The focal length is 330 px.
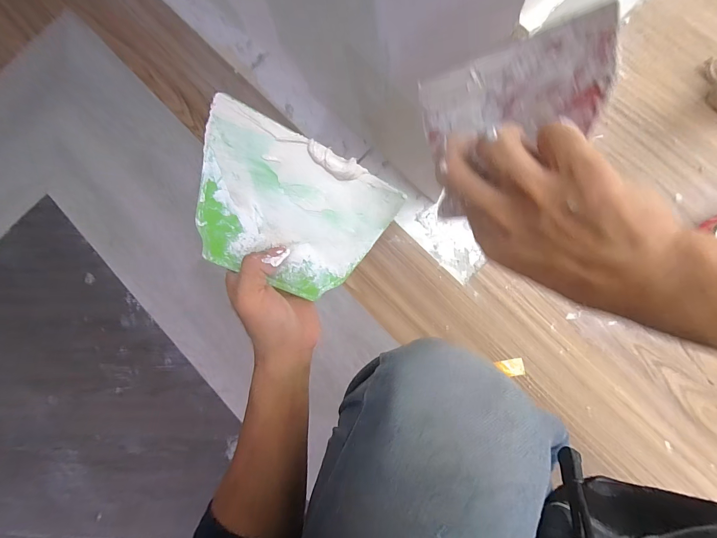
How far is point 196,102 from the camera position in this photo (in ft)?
2.260

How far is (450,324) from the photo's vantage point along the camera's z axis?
23.28 inches

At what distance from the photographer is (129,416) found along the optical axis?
643 mm

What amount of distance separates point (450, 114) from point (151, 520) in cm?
81.2

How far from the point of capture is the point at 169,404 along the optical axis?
624 millimetres

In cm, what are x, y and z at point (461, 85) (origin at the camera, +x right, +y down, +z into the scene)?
(7.3, -12.9, 23.6)

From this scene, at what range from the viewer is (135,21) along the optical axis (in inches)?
27.69

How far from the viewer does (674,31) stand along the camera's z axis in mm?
597

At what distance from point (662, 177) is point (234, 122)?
69.0cm

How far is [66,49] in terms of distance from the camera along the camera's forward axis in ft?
2.374

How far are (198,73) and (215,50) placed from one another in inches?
2.33

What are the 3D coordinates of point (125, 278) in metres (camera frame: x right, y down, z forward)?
(-0.454, 0.019, 0.651)

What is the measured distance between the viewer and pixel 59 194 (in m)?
0.689

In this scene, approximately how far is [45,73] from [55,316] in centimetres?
52.0

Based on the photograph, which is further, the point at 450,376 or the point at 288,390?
the point at 288,390

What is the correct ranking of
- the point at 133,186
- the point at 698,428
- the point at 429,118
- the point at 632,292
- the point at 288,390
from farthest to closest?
1. the point at 133,186
2. the point at 698,428
3. the point at 288,390
4. the point at 429,118
5. the point at 632,292

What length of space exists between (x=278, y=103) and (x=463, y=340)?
1.904 feet

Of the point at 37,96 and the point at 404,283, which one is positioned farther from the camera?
the point at 37,96

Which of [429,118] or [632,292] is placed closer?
[632,292]

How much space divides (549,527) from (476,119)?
0.250 metres

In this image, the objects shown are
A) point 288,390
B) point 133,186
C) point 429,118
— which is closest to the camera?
point 429,118

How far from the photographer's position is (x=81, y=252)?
698 mm

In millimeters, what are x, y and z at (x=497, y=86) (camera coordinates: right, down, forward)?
(91, -120, 219)
